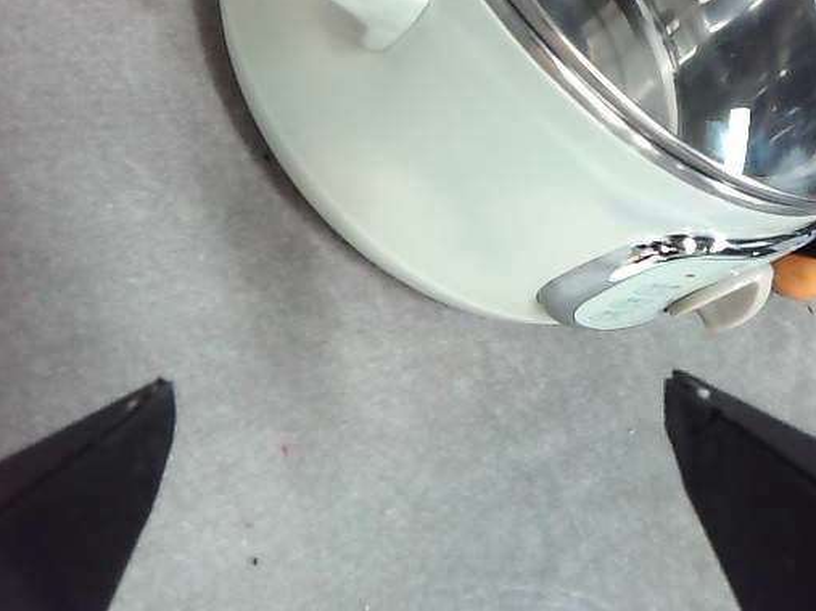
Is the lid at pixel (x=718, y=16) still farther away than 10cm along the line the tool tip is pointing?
yep

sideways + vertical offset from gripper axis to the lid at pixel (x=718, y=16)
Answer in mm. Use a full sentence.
In the end effector's frame, pointing the fingers straight at the lid at pixel (x=718, y=16) calls for a shift of 134mm to the right and 55mm up.

